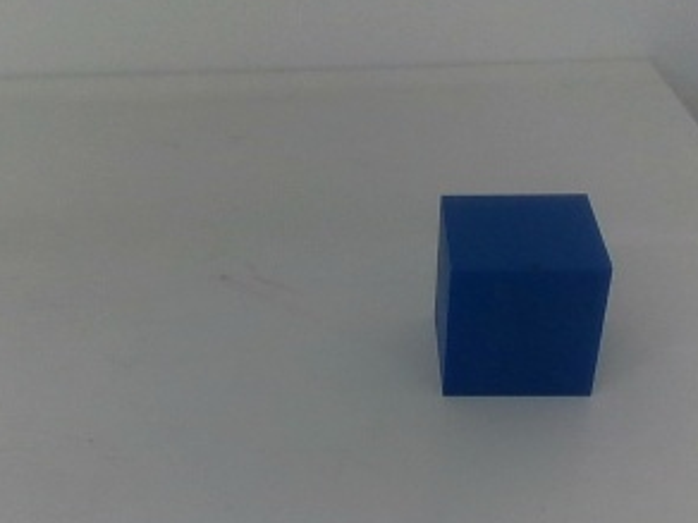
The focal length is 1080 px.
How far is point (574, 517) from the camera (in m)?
0.324
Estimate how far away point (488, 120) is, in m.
0.553
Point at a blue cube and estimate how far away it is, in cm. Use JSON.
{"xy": [519, 292], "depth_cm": 34.5}
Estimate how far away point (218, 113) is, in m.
0.561
